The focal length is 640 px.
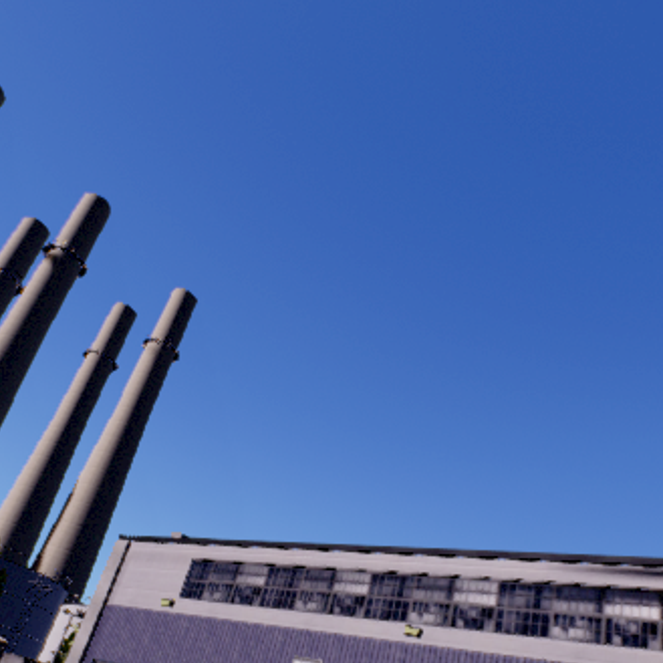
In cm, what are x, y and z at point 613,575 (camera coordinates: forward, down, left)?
(1508, 618, -697)

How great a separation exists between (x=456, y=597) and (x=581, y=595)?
3271 mm

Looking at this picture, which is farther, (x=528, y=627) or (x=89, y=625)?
(x=89, y=625)

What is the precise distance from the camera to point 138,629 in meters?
21.1

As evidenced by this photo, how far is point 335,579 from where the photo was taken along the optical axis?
62.0ft

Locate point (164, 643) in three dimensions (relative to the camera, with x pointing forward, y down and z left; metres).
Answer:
(20.18, 10.75, 5.67)

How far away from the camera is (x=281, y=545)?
2042 cm

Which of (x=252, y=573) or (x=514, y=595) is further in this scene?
(x=252, y=573)

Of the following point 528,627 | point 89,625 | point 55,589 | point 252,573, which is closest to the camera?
point 528,627

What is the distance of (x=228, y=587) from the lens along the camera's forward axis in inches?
813

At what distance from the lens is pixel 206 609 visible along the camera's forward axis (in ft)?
66.6

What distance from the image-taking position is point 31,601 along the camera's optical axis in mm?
63846

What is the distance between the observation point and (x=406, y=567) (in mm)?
17880

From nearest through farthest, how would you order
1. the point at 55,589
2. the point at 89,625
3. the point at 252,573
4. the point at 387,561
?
the point at 387,561, the point at 252,573, the point at 89,625, the point at 55,589

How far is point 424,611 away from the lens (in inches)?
663

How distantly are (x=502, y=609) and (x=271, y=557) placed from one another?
798 centimetres

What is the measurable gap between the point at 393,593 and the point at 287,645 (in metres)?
3.66

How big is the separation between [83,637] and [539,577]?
1640 centimetres

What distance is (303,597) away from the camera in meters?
19.0

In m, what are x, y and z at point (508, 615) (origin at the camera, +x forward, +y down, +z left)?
(15.72, 7.55, -4.63)

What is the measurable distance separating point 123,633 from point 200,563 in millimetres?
3670

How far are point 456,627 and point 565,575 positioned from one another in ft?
10.4

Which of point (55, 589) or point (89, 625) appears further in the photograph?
point (55, 589)
